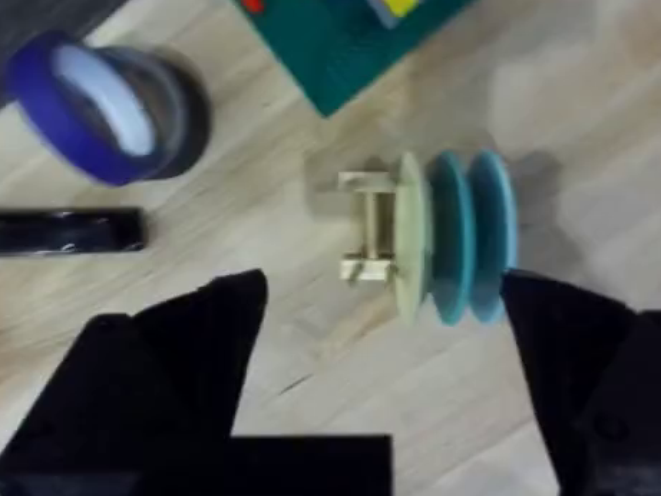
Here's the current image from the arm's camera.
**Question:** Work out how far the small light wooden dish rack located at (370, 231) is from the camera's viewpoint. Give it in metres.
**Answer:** 0.40 metres

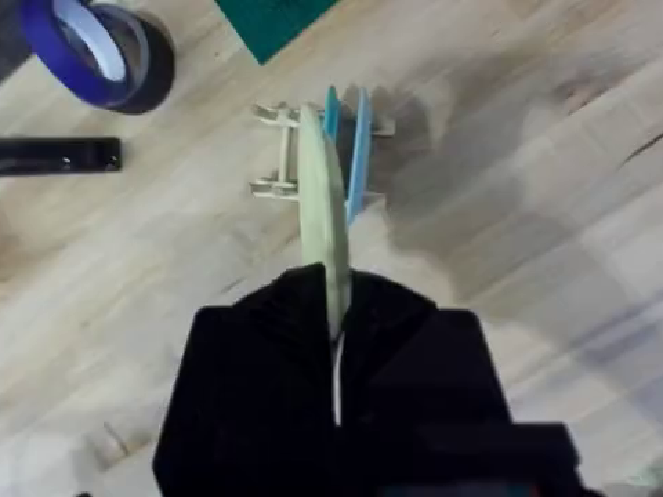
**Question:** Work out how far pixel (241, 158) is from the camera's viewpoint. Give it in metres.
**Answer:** 0.50 metres

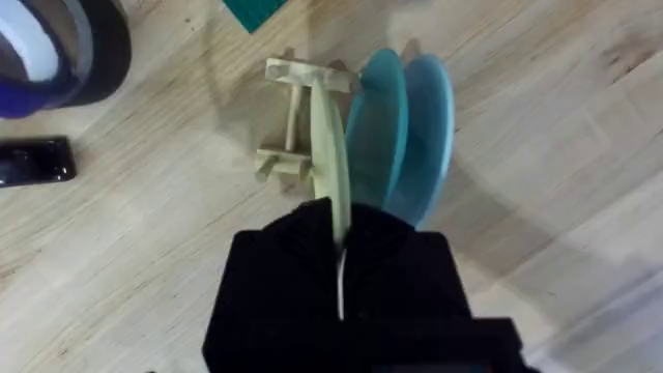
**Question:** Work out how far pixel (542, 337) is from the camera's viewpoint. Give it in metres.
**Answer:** 0.36 metres

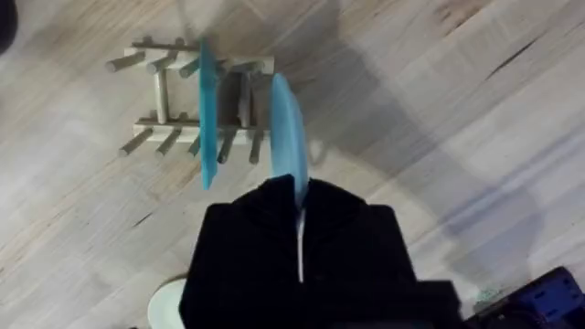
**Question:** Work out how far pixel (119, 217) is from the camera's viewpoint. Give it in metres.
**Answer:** 0.36 metres

